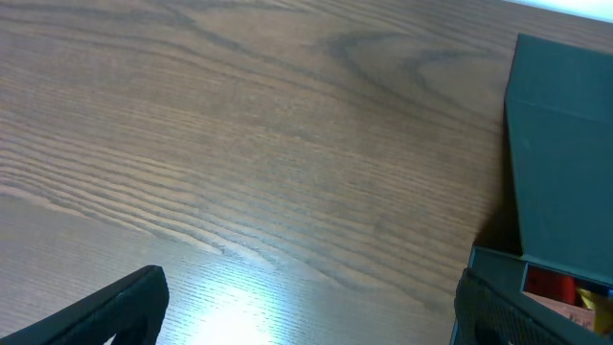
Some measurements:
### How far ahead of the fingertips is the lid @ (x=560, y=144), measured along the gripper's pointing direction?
0.223 m

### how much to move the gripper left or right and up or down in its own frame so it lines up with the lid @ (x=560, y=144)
0.256 m right / 0.039 m down

